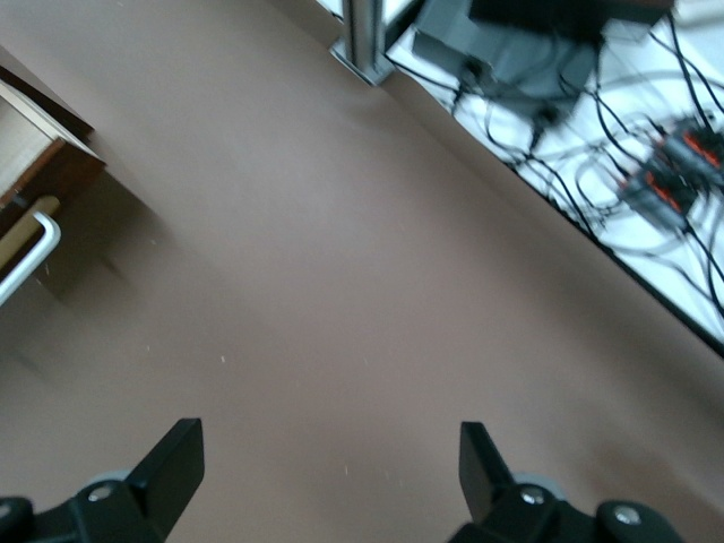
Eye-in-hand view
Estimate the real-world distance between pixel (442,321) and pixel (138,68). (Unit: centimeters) Around 55.9 centimeters.
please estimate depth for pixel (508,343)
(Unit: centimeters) Around 58.5 centimeters.
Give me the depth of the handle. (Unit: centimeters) Around 47.8 centimeters.
